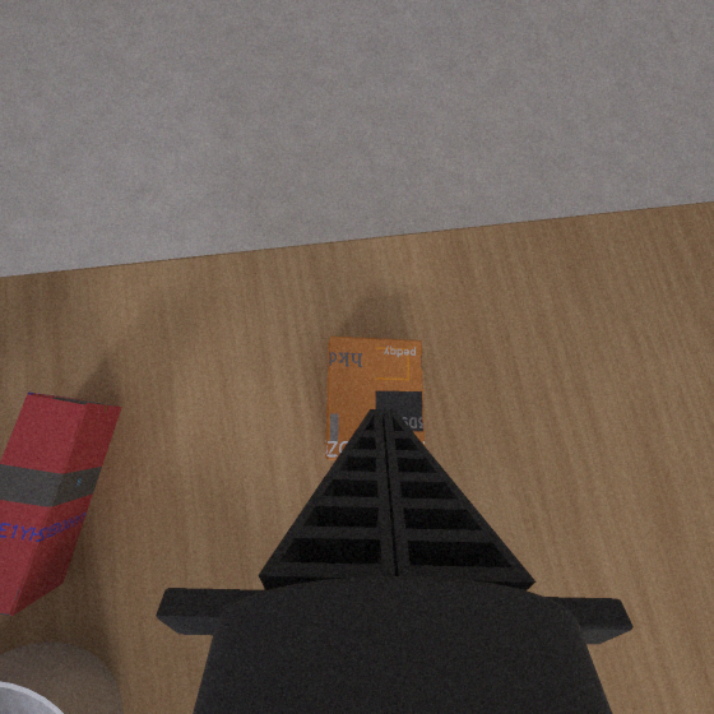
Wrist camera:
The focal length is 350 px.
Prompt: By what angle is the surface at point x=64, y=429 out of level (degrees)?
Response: 0

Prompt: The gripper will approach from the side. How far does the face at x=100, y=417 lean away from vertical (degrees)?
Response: 0

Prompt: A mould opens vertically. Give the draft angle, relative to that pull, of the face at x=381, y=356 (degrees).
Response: 90

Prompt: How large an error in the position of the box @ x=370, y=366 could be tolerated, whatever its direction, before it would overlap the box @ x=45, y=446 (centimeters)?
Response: 9.0

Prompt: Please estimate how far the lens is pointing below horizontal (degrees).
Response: 75

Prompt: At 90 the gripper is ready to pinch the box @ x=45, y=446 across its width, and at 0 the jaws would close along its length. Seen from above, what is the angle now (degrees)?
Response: 81

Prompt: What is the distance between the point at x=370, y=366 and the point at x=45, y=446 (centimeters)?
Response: 12.6

